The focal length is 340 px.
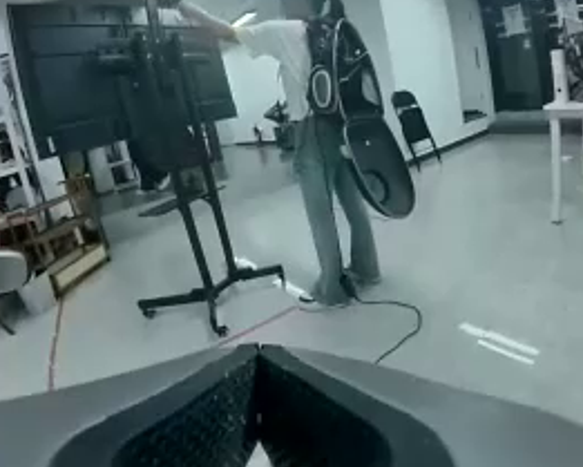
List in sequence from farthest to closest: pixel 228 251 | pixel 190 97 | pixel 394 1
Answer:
pixel 394 1 → pixel 228 251 → pixel 190 97

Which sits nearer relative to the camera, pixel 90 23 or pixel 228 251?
pixel 90 23

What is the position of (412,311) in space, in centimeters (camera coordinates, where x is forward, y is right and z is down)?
(154.2, 55.8, 36.8)

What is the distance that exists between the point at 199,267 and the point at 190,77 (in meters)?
1.03

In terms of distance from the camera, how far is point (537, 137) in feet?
13.28

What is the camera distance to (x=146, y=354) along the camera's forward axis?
1.56 metres

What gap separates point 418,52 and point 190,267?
3636mm

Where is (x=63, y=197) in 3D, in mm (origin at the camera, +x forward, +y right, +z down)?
(2422, -1874, -255)

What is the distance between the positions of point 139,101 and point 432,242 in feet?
6.22

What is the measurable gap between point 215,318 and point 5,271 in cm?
152.8

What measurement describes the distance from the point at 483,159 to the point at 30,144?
4.80m

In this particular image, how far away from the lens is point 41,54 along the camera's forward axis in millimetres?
1071

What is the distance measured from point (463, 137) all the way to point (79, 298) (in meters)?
5.02

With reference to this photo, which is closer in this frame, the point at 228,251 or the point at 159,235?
the point at 228,251

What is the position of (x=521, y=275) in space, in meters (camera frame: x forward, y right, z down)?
(1.571, 1.165, 0.239)

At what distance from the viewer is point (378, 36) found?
3454 millimetres

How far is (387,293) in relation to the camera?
1721mm

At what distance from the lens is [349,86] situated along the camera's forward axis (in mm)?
1314

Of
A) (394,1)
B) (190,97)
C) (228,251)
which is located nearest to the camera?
(190,97)

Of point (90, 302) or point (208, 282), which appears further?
point (90, 302)

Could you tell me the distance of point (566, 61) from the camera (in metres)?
1.56

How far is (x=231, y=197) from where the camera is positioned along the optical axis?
3.98 meters

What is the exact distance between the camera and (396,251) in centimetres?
211.9
